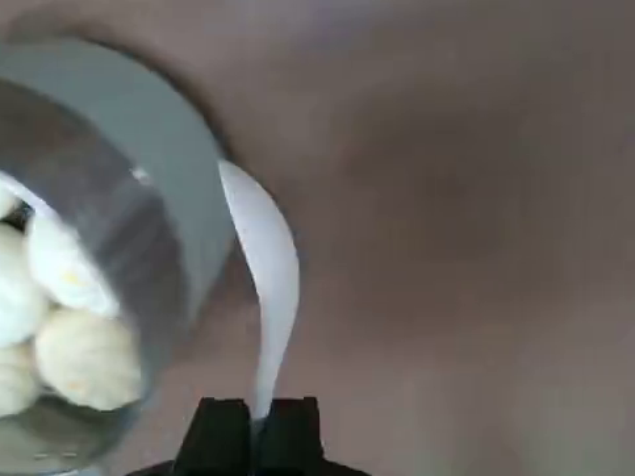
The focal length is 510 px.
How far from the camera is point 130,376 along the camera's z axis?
1.018 feet

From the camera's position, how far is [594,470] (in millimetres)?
537

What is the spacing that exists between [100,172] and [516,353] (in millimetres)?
396

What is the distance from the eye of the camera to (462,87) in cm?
37.5

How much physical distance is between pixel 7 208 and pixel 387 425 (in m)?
0.422

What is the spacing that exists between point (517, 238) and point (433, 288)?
3.20 inches

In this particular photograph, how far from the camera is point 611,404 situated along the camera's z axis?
1.618 ft

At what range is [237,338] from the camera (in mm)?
505

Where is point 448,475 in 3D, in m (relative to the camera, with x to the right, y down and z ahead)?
(0.148, 0.268, 0.565)

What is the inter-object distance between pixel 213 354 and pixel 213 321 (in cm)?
4.3

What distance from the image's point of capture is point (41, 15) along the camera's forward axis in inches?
14.95

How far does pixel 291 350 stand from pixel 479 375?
0.185m

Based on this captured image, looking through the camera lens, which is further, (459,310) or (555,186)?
(459,310)

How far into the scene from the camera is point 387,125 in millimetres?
393

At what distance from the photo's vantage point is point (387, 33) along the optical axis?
364 mm

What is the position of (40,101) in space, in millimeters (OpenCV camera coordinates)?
(-145, -71, 262)

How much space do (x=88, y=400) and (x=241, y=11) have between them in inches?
11.22

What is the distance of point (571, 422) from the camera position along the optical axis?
0.510 meters

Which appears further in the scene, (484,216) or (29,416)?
(484,216)

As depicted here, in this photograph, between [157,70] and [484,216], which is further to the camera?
[484,216]

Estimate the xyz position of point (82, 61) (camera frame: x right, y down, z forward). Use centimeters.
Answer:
(-14.7, -11.0, 31.5)

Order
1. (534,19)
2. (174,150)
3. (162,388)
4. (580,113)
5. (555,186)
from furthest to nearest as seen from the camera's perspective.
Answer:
(162,388) > (555,186) > (580,113) > (534,19) > (174,150)

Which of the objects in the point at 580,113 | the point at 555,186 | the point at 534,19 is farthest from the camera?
the point at 555,186
